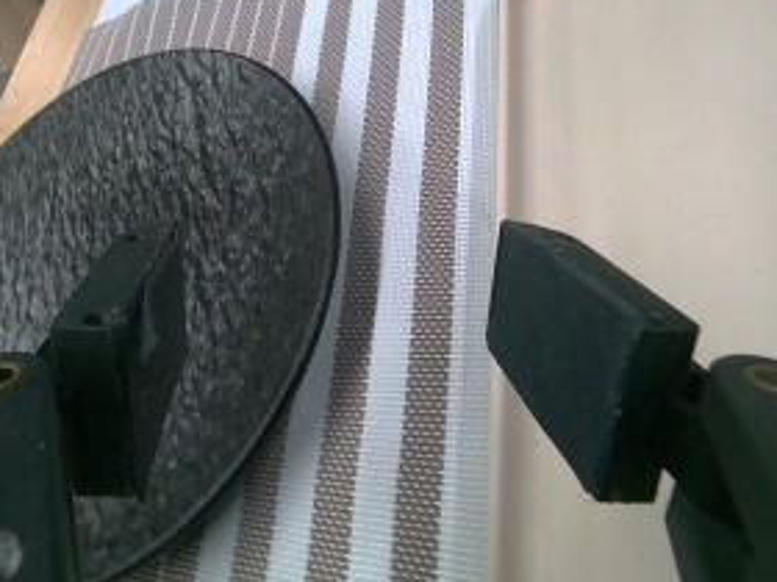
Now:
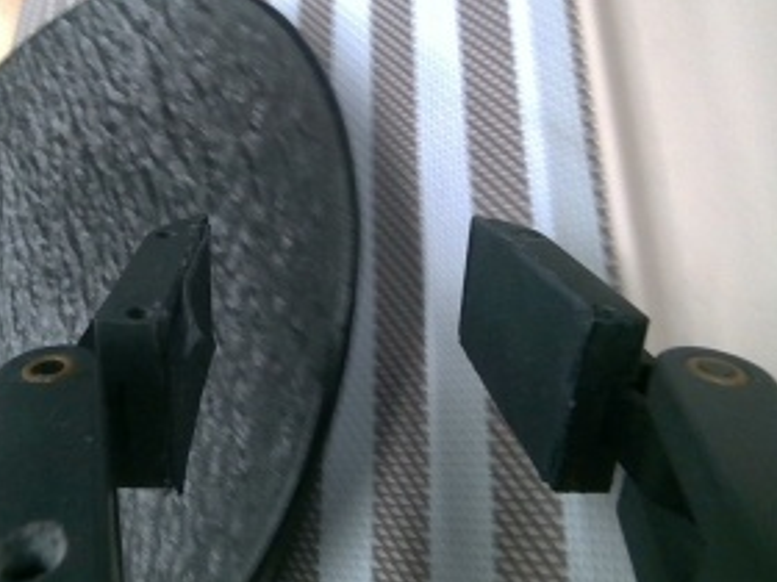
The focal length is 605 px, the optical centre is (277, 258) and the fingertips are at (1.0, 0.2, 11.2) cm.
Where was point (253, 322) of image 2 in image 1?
[256, 309]
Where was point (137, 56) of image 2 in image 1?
[186, 104]
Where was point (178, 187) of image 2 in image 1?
[207, 208]
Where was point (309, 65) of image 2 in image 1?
[318, 136]
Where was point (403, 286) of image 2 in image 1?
[362, 299]
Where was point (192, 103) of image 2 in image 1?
[226, 148]
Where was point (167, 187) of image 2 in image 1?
[198, 207]
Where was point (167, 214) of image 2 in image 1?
[195, 227]
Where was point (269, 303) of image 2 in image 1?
[268, 299]
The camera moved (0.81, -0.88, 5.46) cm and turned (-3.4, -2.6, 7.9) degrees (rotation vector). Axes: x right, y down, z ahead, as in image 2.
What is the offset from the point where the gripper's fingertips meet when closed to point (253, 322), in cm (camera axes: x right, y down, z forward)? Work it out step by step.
Match in image 1: (256, 309)
Lens distortion: small
Corrected for the turn = (256, 309) rotated by (3.4, 2.6, -7.9) degrees = (288, 274)
Shift in y = 274 - 322 = -48 px
Pixels from centre = 274 - 258 = 16 px
Depth = (focal length * move down - pixels from centre * move ahead) / shift = (605 * (-0.88) - 16 * 5.46) / (-48) = (-532.4 - 87.36) / (-48) = -619.76 / (-48) = 12.9 cm
Right of the camera = (x - centre x) * depth / focal length = (253 - 277) * 12.9 / 605 = -0.5 cm
Down from the camera = (y - centre y) * depth / focal length = (322 - 258) * 12.9 / 605 = 1.4 cm
From the fingertips = (right, down, depth) - fingertips = (-0.5, 1.4, 12.9) - (1.0, 0.2, 11.2) = (-1.5, 1.2, 1.7) cm
Between the fingers? maybe
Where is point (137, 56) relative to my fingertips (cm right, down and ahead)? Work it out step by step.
Match in image 1: (186, 104)
Lens distortion: small
Corrected for the turn = (186, 104) rotated by (3.4, 2.6, -7.9) degrees = (190, 79)
Shift in x = 190 - 137 = 53 px
Pixels from centre = 190 - 277 = -87 px
Depth = (focal length * move right - pixels from centre * move ahead) / shift = (605 * 0.81 - (-87) * 5.46) / 53 = (490.05 - (-475.02)) / 53 = 965.07 / 53 = 18.2 cm
Right of the camera = (x - centre x) * depth / focal length = (137 - 277) * 18.2 / 605 = -4.2 cm
Down from the camera = (y - centre y) * depth / focal length = (56 - 258) * 18.2 / 605 = -6.1 cm
From the fingertips = (right, down, depth) - fingertips = (-4.2, -6.1, 18.2) - (1.0, 0.2, 11.2) = (-5.2, -6.3, 7.0) cm
Between the fingers? no
